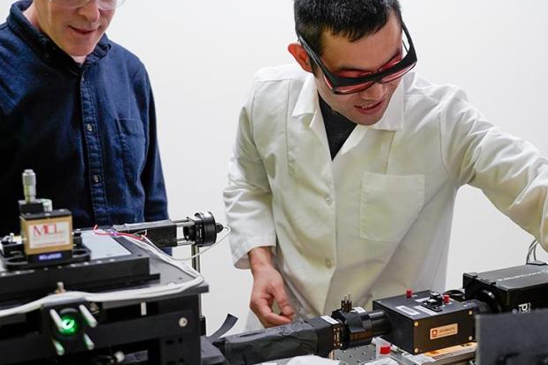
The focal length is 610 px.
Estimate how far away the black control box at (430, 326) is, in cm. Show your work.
Endpoints: (387, 332), (489, 311)
True span ≈ 17.7 cm
Apparent span = √((489 − 387)² + (332 − 311)²) = 104 px
Distance = focal length × true span ÷ apparent span = 610 × 17.7 ÷ 104 = 103.8 cm
